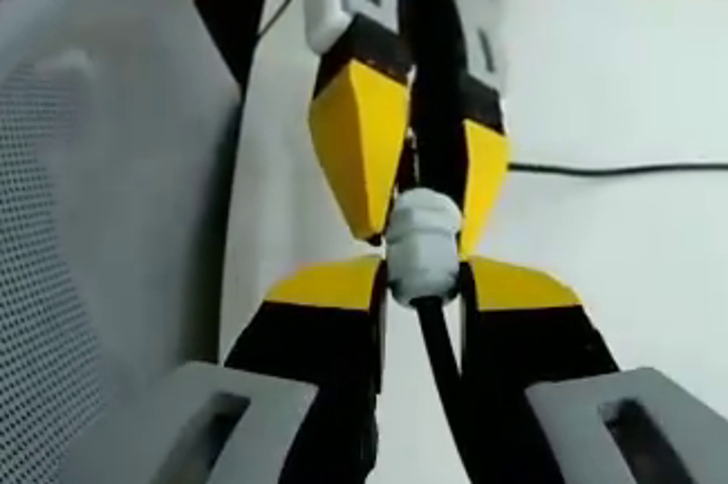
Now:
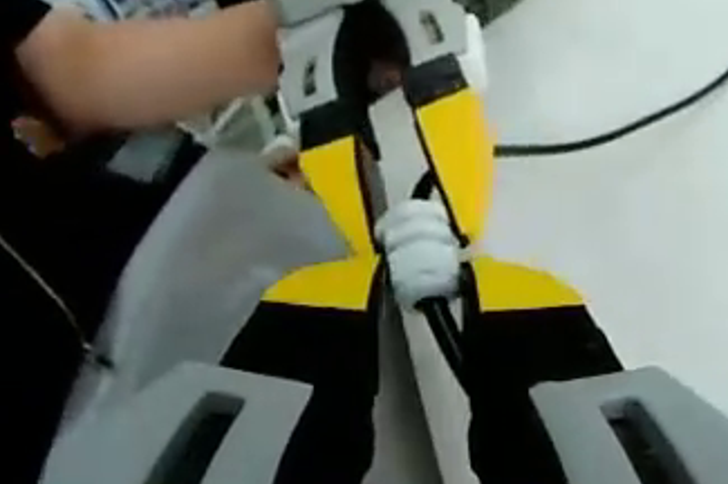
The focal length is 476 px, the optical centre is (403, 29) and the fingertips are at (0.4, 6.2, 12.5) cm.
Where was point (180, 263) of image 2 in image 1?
[46, 27]
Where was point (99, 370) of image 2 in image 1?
out of view
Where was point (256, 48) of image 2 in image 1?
out of view
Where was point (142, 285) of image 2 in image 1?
[1, 36]
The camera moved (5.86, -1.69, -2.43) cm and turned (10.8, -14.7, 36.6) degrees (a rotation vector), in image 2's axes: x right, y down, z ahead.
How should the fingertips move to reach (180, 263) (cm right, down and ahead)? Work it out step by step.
Same point in image 1: (46, 27)
Lens distortion: large, but it mostly cancels out here
Without the rotation = (46, 27) rotated by (-10.8, 14.7, -36.6) degrees = (276, 269)
Shift in x = 276 - 180 = 96 px
Pixels from centre = 276 - 403 = -127 px
Depth = (focal length * move right - pixels from centre * move ahead) / shift = (476 * 5.86 - (-127) * (-2.43)) / 96 = (2789.36 - 308.61) / 96 = 2480.75 / 96 = 25.8 cm
Right of the camera ~ -14.6 cm
Down from the camera ~ 15.2 cm
Offset = (right, down, depth) - fingertips = (-14.6, 15.2, 25.8) - (0.4, 6.2, 12.5) = (-15.0, 9.0, 13.3) cm
Is that point where the fingertips would close? no
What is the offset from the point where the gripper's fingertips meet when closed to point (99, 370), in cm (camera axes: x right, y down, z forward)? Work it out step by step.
Same point in image 1: out of view, so can't triangulate
Estimated depth ~ 16.6 cm
Right of the camera ~ -16.4 cm
Down from the camera ~ 18.4 cm
Offset = (right, down, depth) - fingertips = (-16.4, 18.4, 16.6) - (0.4, 6.2, 12.5) = (-16.8, 12.2, 4.1) cm
Is that point where the fingertips would close? no
